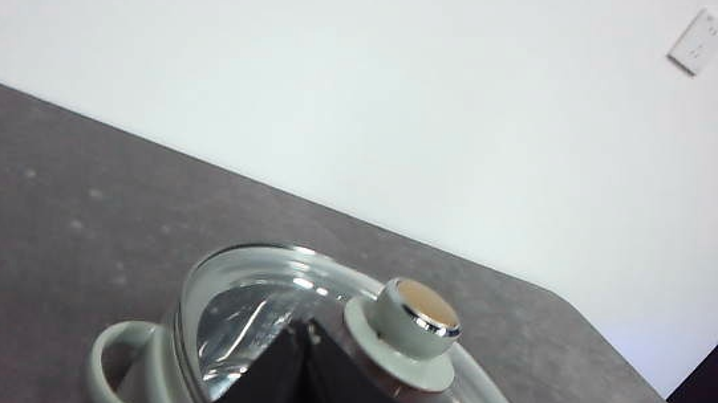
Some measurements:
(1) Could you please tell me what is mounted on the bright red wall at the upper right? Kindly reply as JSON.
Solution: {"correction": "The wall is white, not red.", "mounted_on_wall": "a white power outlet plate"}
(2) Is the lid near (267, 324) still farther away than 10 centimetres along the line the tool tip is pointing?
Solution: yes
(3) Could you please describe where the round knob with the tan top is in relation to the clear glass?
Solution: The round knob is on top of the clear glass lid.
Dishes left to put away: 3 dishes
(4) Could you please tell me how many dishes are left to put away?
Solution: 3 dishes.
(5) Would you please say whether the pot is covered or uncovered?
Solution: Covered with a lid.
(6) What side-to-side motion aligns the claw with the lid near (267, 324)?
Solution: My estimate is 2.4 centimetres left.
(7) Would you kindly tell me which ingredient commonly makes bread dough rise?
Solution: Yeast.
